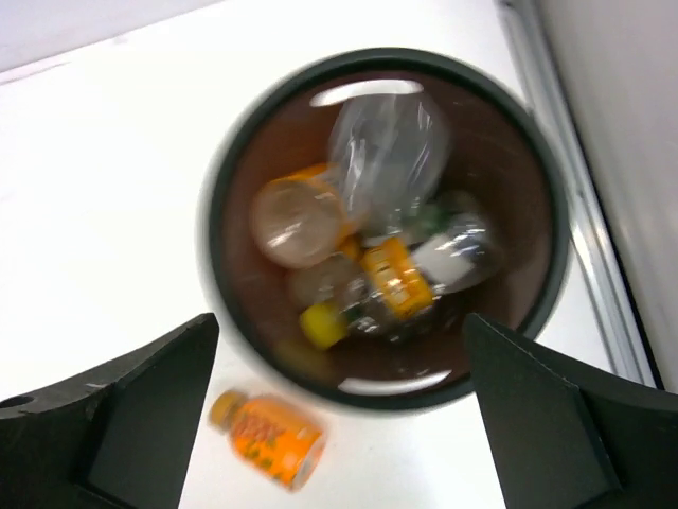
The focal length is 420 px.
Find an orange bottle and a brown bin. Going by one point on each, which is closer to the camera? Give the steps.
Orange bottle: pixel (277, 439), depth: about 39.2 cm
Brown bin: pixel (502, 161), depth: about 24.6 cm
Depths: 24.6 < 39.2
Closer: brown bin
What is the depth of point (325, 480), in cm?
44.9
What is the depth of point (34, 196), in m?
0.511
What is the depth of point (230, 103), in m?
0.499
